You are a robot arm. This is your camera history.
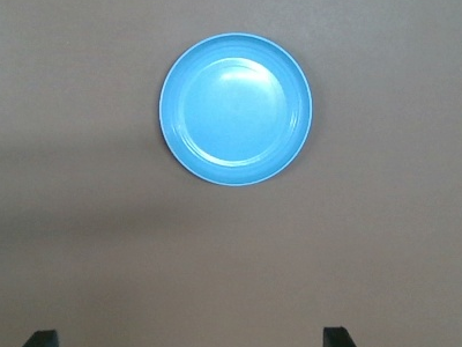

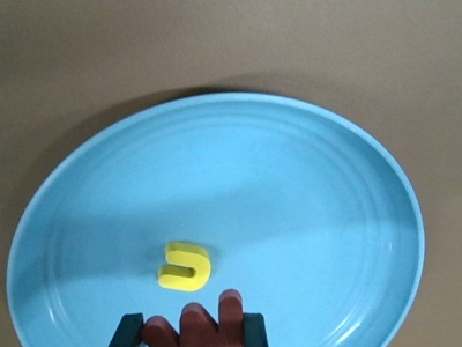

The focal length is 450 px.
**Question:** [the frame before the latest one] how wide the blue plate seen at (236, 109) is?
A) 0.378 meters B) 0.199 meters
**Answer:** B)

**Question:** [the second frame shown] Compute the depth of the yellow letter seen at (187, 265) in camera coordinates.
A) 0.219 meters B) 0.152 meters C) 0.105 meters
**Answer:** A)

